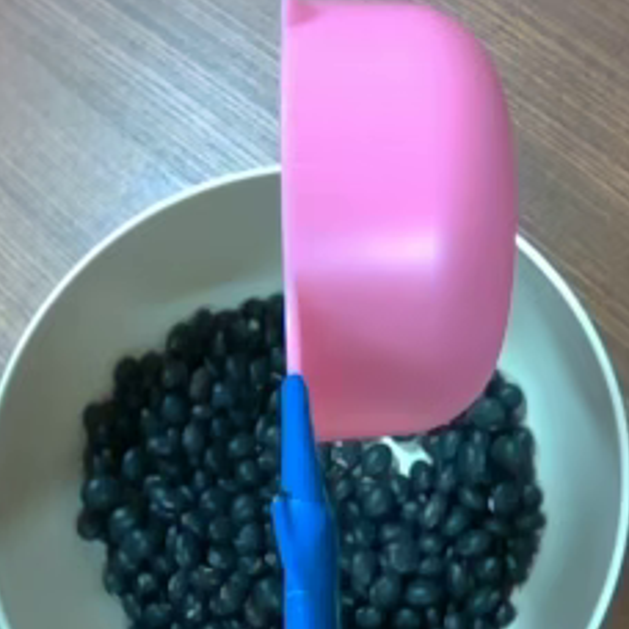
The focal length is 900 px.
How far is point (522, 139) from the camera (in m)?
0.340
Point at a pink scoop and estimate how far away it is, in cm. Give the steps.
Pixel: (401, 224)
Opposite edges: (282, 216), (514, 216)
Apparent size = 514 - 282 = 232 px
Real size ≈ 3.6 cm
Distance = focal length * real size / apparent size = 900 * 3.6 / 232 = 14.0 cm
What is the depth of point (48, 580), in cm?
25.2
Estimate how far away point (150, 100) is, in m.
0.377
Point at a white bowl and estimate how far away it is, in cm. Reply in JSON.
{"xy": [191, 257], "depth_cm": 26.6}
